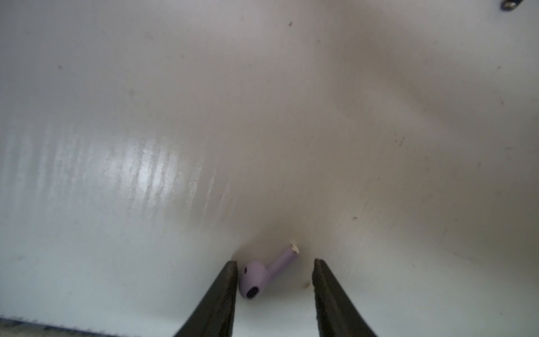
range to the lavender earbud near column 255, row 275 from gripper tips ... 1.0 centimeters.
